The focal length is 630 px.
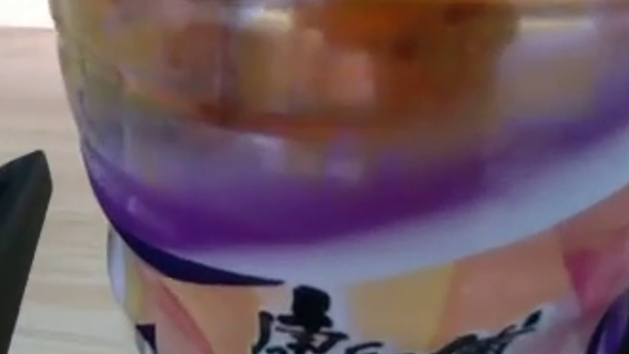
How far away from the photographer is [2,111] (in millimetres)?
370

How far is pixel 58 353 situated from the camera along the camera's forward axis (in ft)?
0.730

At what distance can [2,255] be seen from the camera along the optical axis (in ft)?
0.304

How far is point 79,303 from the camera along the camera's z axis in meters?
0.243

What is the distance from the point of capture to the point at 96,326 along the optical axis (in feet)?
0.768

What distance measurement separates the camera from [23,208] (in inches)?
4.03
